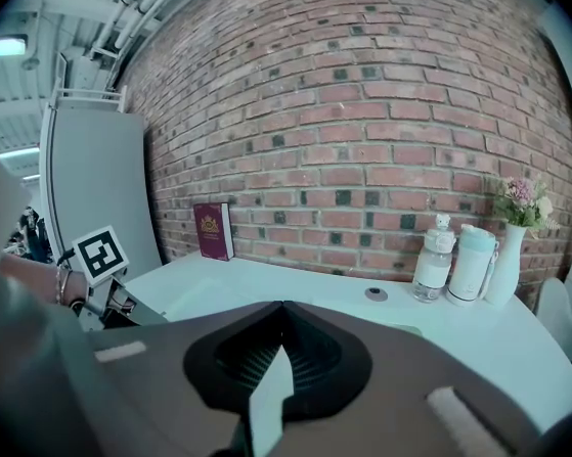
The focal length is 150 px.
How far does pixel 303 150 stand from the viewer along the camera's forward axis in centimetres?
40.0

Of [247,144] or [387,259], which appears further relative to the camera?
[247,144]

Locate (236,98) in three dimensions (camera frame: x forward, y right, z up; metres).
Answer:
(0.422, -0.168, 0.445)

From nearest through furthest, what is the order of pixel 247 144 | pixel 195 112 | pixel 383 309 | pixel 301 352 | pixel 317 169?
pixel 301 352 → pixel 383 309 → pixel 317 169 → pixel 247 144 → pixel 195 112

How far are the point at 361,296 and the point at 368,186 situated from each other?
27.8 cm

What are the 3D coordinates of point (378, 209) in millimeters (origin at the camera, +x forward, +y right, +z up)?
(369, 241, 50)

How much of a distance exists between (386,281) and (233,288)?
1.414ft

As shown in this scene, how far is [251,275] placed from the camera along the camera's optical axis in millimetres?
470

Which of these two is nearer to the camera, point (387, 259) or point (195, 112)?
point (387, 259)

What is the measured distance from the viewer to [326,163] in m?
0.387

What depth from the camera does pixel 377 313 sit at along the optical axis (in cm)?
28.3

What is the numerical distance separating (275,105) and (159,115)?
758 millimetres

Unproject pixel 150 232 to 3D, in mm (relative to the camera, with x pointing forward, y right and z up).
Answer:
(719, -773, -26)

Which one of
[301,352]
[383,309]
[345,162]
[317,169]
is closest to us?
[301,352]

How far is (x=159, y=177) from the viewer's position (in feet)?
2.282

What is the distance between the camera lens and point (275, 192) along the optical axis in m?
0.464

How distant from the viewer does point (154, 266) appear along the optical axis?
0.741 m

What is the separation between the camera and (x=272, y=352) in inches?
3.70

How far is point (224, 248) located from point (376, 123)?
611 millimetres

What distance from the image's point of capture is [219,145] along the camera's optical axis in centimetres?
49.6

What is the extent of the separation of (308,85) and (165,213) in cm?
90.6

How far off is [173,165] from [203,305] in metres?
0.674

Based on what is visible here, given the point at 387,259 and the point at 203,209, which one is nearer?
the point at 387,259
